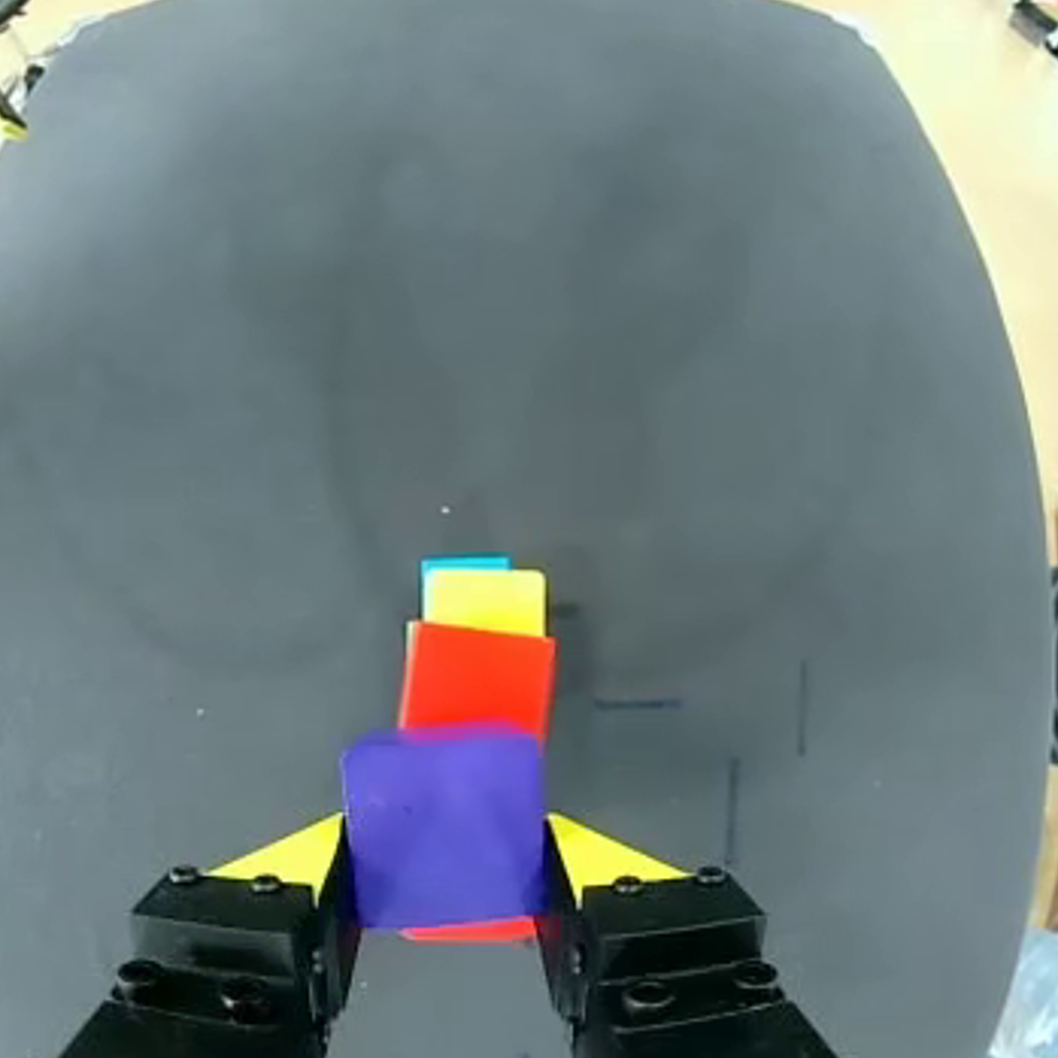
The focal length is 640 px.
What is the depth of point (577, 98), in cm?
28.3
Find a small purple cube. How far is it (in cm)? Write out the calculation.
Pixel: (441, 801)
Edge pixels: (348, 833), (545, 819)
Span in pixels = √((545 - 348)² + (833 - 819)²) = 197 px
True span ≈ 3.4 cm
Distance = focal length × true span / span in pixels = 640 × 3.4 / 197 = 11.0 cm
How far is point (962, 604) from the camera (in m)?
0.249
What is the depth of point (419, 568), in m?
0.253
